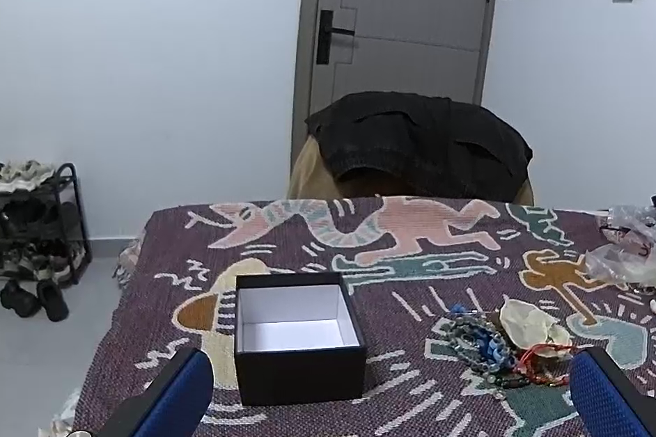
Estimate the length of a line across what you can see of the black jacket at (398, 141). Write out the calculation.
True size ≈ 49.6 cm
Edges: (309, 129), (530, 159)
Size in the image = sqrt((530 - 309)^2 + (159 - 129)^2) = 223 px
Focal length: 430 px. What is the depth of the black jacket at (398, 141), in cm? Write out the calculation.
Depth = focal length * true size / size in the image = 430 * 49.6 / 223 = 95.6 cm
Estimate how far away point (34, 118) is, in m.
1.386
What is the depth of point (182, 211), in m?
0.595
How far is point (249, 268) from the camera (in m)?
0.519
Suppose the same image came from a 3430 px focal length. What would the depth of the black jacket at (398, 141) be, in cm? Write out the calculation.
Depth = focal length * true size / size in the image = 3430 * 49.6 / 223 = 762.9 cm
